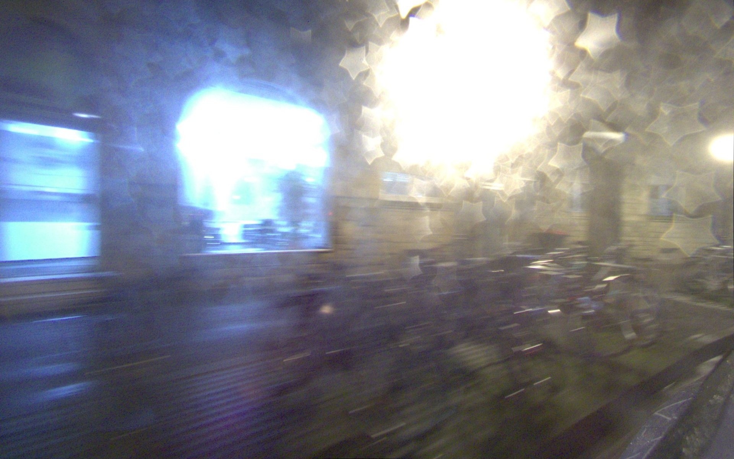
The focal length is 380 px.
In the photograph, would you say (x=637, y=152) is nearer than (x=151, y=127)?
No

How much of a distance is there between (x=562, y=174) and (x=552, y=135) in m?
1.20

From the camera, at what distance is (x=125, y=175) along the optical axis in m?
5.66

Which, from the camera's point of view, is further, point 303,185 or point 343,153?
point 343,153

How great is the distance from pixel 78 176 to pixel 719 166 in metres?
18.8

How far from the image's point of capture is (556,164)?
11.8 meters

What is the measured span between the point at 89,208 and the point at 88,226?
0.26 metres

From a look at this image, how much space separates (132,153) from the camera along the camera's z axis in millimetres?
5720

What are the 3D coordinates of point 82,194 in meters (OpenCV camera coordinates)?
(-4.05, -0.43, 5.49)

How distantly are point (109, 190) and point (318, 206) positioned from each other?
356 cm

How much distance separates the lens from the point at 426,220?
29.9ft

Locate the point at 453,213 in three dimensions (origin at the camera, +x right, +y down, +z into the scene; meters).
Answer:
(2.33, -0.28, 9.61)

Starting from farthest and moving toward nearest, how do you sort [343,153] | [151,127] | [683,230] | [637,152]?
[683,230] > [637,152] > [343,153] > [151,127]

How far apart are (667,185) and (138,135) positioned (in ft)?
52.8

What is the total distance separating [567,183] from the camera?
38.8 ft

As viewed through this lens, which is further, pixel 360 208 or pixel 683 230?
pixel 683 230

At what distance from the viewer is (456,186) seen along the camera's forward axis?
9.71 metres

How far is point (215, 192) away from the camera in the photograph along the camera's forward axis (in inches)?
258

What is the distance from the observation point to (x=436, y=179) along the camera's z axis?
9.53 meters

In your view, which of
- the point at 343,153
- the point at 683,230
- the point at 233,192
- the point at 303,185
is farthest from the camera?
the point at 683,230

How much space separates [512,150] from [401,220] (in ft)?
14.2

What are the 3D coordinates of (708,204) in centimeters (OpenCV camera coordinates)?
(1226, -72, 1343)

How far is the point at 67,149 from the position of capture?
5.39 m
